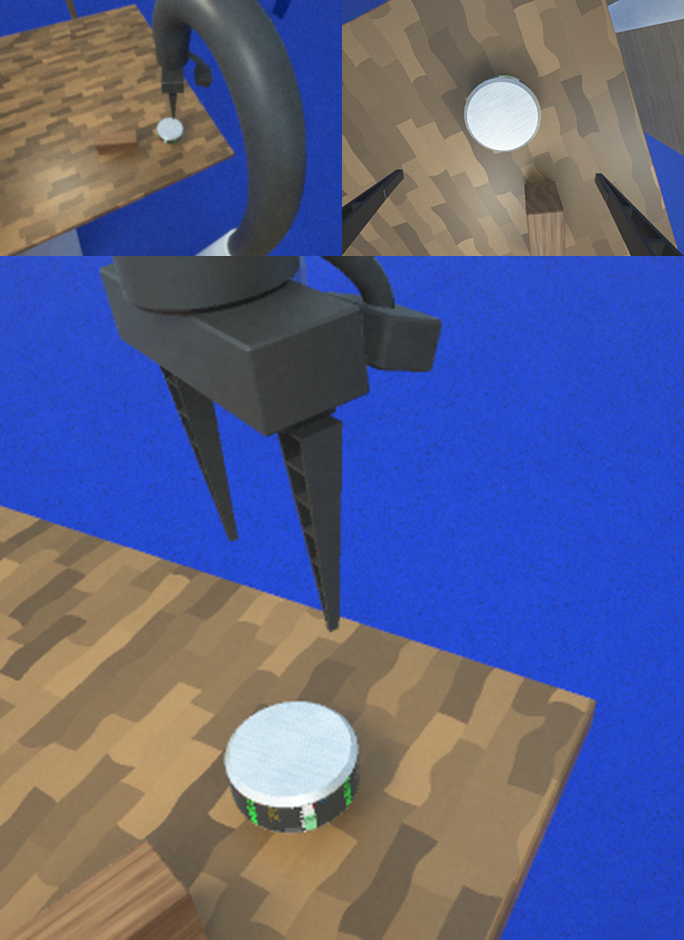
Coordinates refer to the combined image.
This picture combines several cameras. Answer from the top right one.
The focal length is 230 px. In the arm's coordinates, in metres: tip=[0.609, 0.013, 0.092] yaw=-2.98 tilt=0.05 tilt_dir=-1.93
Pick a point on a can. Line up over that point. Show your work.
Can: pixel (502, 113)
Where the gripper would land: (507, 111)
Error right in the picture ≈ -0.006 m
Error up in the picture ≈ -0.003 m
Picture right, in the arm's axes = (cos(yaw), sin(yaw)) = (cos(-2.98), sin(-2.98)) = (-0.987, -0.161)
Picture up, in the arm's axes = (-sin(yaw), cos(yaw)) = (0.161, -0.987)
Move = error right · picture right + error up · picture up = -0.006 · (-0.987, -0.161) + (-0.003) · (0.161, -0.987) = (0.005, 0.004) m
Target = tip + move = (0.609, 0.013) + (0.005, 0.004) = (0.614, 0.017) m
Length of the move = √(0.005² + 0.004²) = 0.006 m
Lined up already (within 0.02 m)? 0.006 < 0.02, so yes
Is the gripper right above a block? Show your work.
Block: pixel (545, 223)
Where the gripper would land: (507, 111)
Error right in the picture ≈ 0.043 m
Error up in the picture ≈ -0.124 m
Picture right, in the arm's axes = (cos(yaw), sin(yaw)) = (cos(-2.98), sin(-2.98)) = (-0.987, -0.161)
Picture up, in the arm's axes = (-sin(yaw), cos(yaw)) = (0.161, -0.987)
Move = error right · picture right + error up · picture up = 0.043 · (-0.987, -0.161) + (-0.124) · (0.161, -0.987) = (-0.062, 0.115) m
Target = tip + move = (0.609, 0.013) + (-0.062, 0.115) = (0.547, 0.128) m
Length of the move = √((-0.062)² + 0.115²) = 0.131 m
Lined up (within 0.02 m)? 0.131 ≥ 0.02, so no
